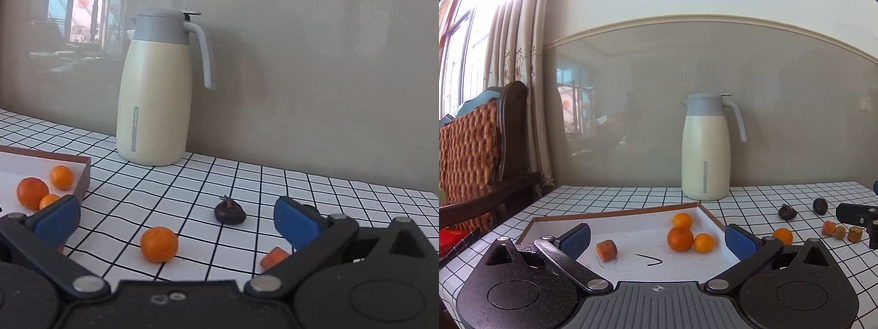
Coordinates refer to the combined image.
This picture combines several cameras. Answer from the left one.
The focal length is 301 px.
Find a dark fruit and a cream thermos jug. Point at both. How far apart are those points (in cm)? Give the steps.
Dark fruit: pixel (228, 211), depth ≈ 37.6 cm
Cream thermos jug: pixel (158, 92), depth ≈ 50.0 cm
Offset across the image ≈ 19.6 cm
Depth offset = 50.0 - 37.6 = 12.4 cm
Total distance = √(offset across the image² + depth offset²) = √(19.6² + 12.4²) = 23.2 cm
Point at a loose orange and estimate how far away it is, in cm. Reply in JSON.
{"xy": [159, 244], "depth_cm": 28.6}
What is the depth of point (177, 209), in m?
0.408
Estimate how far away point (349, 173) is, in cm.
56.3
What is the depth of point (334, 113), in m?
0.550
